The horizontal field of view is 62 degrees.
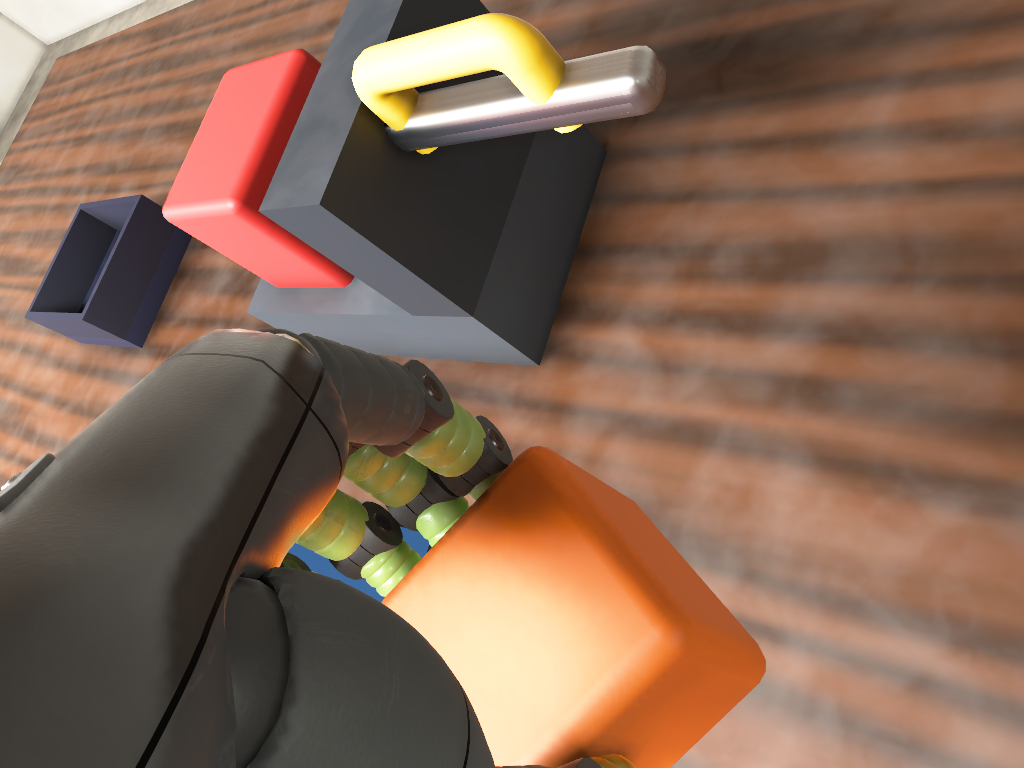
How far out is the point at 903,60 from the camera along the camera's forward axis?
18.56 inches

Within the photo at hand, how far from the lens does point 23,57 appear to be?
4488 mm

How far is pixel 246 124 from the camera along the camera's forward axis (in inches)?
20.83

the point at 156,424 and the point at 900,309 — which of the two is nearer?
the point at 156,424

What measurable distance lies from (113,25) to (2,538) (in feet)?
15.33

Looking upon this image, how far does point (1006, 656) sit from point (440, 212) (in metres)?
0.33

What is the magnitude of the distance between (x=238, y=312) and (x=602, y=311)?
39.9 cm

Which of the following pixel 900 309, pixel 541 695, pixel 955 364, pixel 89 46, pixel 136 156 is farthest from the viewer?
pixel 89 46

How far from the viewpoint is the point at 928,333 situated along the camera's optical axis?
15.89 inches

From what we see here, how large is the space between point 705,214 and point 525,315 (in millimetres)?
124

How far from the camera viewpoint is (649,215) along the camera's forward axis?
535 mm

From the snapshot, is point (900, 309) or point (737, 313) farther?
point (737, 313)

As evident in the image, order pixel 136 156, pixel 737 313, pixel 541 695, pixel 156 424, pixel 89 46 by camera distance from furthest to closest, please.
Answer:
pixel 89 46, pixel 136 156, pixel 737 313, pixel 541 695, pixel 156 424

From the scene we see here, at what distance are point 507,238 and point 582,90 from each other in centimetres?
16.3

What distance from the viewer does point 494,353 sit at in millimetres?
543

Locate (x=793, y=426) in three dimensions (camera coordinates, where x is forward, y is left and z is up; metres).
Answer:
(0.425, -0.141, -0.021)

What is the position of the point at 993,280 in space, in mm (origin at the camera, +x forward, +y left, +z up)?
(396, -224, 48)

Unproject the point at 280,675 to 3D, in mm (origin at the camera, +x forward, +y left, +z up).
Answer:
(93, 25, -32)

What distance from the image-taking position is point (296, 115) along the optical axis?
1.737 feet

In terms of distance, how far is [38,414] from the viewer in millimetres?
945

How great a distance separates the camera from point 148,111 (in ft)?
3.66

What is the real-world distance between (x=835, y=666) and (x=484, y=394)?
0.27 meters
